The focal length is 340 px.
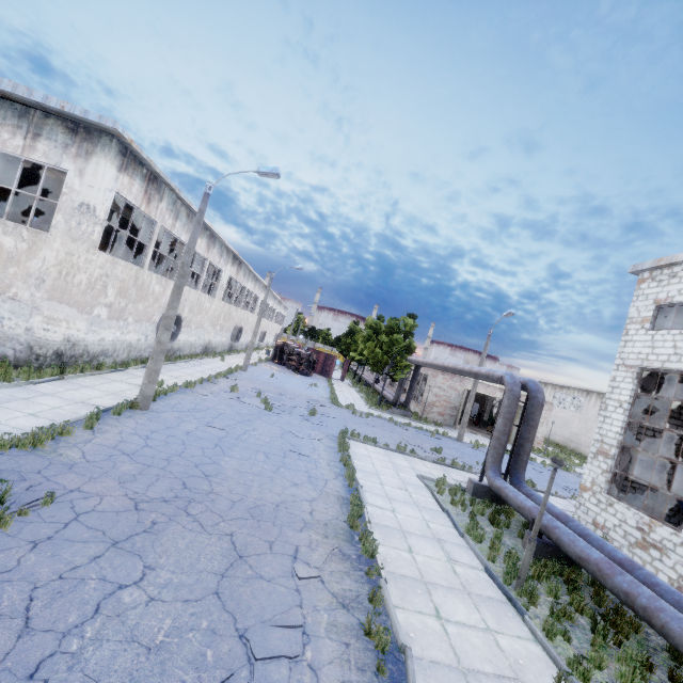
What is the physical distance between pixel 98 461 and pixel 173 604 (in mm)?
4881

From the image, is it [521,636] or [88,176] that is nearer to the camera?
[521,636]

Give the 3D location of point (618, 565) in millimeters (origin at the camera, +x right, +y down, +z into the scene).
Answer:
(6994, 5647, 8625)

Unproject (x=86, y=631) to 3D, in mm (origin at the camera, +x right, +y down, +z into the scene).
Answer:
(-3220, 3666, 4320)

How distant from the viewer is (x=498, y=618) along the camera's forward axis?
6906 mm

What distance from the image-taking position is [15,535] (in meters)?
5.46

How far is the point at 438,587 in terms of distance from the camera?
7.34 meters

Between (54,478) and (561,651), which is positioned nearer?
(561,651)

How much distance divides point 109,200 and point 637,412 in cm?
2340

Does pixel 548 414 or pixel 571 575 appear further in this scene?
pixel 548 414

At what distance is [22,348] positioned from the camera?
43.6 feet

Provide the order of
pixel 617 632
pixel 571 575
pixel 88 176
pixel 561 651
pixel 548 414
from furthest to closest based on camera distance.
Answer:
pixel 548 414
pixel 88 176
pixel 571 575
pixel 617 632
pixel 561 651

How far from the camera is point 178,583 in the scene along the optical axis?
5469 millimetres

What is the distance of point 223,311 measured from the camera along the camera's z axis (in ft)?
111

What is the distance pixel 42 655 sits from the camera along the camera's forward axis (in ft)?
12.8

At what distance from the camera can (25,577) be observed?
479 centimetres

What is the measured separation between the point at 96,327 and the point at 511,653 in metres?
18.4

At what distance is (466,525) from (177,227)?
21.0 m

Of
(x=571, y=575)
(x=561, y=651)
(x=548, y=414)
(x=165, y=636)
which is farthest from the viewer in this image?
(x=548, y=414)

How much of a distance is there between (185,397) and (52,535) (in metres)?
10.8

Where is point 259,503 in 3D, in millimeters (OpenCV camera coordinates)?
(-2066, 4091, 8641)

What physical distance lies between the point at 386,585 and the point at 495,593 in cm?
280

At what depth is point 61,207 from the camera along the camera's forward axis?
13375mm
